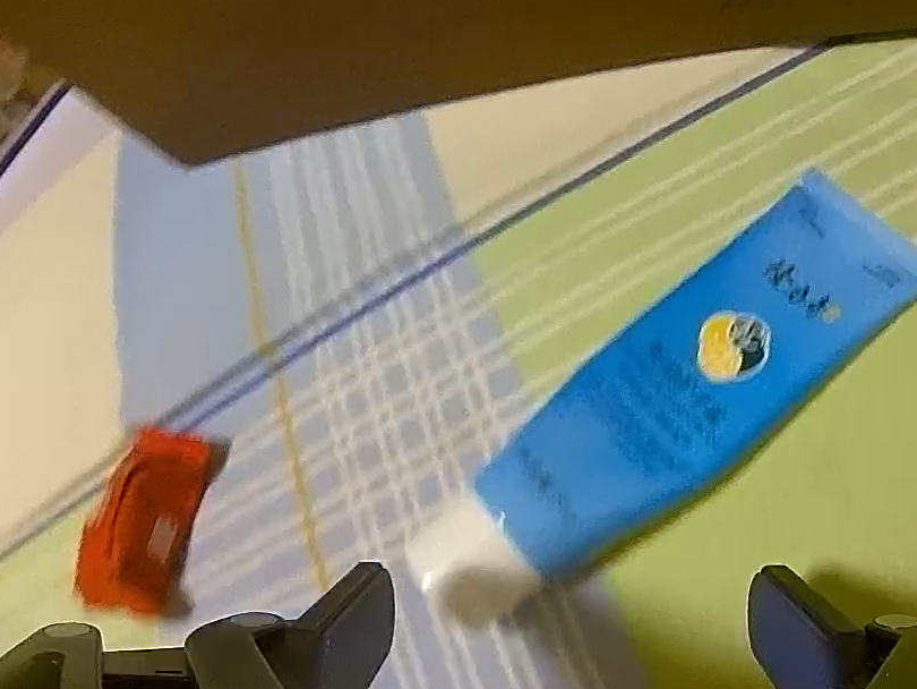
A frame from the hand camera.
please estimate depth for the blue hand-cream tube
Give it in inches. Roughly is fine.
=> 8
How much is the distance from the blue hand-cream tube at (706, 368) to the white cap at (468, 563), in inches? Roughly is fine.
=> 3
what is distance of the white cap to the camera
Give it in inches. Roughly is fine.
=> 7
Is the blue hand-cream tube's width bigger than 4 inches?
=> Nope
